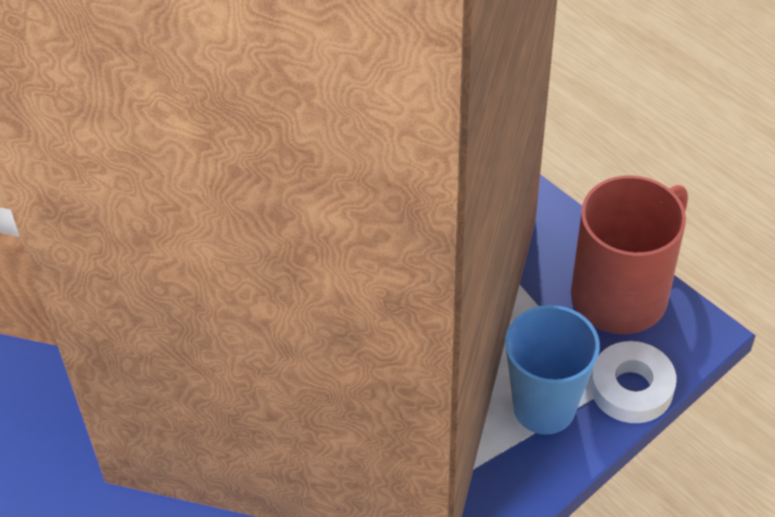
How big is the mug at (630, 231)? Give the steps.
Physical span ≈ 13.9 cm
Endpoints: (614, 333), (640, 176)
Apparent span = √((640 − 614)² + (333 − 176)²) = 159 px
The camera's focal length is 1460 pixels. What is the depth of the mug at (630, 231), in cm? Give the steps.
Depth = focal length × physical span / apparent span = 1460 × 13.9 / 159 = 127.6 cm
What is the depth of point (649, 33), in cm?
236.7
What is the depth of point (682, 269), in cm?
207.4
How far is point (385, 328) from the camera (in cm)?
91.9
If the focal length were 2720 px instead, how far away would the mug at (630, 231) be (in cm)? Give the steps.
Depth = focal length × physical span / apparent span = 2720 × 13.9 / 159 = 237.8 cm
